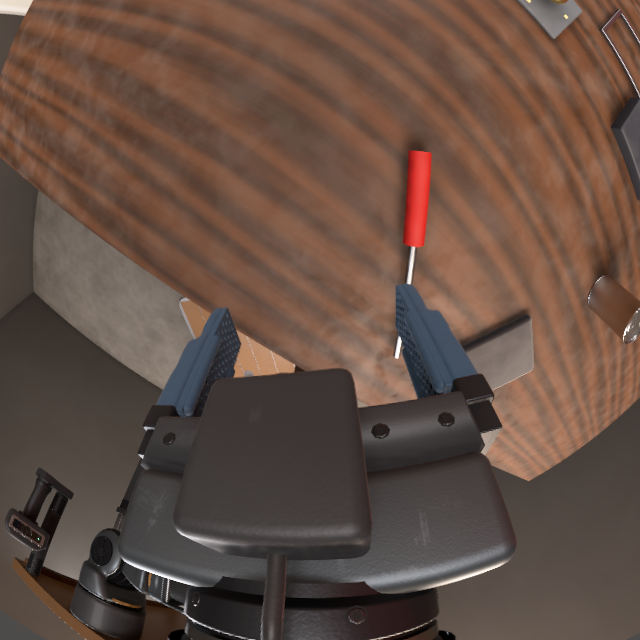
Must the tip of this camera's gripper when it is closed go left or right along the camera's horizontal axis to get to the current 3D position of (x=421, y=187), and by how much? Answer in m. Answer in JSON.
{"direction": "right", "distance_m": 0.103}

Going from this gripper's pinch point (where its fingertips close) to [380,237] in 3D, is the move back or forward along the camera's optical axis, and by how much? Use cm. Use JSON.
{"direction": "forward", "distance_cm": 13.5}

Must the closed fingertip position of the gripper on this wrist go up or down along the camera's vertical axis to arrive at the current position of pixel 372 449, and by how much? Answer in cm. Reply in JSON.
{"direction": "down", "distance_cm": 3.3}

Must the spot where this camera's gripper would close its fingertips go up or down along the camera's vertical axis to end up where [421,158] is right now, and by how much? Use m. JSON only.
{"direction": "up", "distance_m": 0.152}

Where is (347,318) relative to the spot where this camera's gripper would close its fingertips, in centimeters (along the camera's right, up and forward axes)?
(3.9, 0.0, 19.7)

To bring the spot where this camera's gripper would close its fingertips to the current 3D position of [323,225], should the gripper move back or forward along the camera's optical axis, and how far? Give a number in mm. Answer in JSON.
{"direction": "forward", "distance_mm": 132}

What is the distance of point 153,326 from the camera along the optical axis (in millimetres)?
1387

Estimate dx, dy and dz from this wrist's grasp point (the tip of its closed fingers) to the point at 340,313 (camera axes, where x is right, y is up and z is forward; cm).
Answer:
(3.0, 0.6, 19.4)

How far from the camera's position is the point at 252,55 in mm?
184

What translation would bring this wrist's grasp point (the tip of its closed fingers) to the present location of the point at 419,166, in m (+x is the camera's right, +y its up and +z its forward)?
(0.099, 0.145, 0.068)

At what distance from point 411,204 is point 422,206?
11mm

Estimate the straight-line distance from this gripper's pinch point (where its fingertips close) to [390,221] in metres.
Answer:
0.182

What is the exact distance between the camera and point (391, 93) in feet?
0.669

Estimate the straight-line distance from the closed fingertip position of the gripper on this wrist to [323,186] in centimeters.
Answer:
17.4

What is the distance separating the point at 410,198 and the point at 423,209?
0.017 m

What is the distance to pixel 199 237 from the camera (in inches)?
11.90

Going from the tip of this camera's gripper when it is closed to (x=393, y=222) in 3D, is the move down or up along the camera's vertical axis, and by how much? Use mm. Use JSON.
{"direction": "up", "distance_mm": 104}

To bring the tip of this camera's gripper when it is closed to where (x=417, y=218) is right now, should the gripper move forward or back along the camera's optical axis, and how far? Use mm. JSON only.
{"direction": "forward", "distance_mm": 97}

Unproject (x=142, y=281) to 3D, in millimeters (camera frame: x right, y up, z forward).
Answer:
(-923, 200, 1227)

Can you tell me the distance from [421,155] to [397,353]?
0.248m
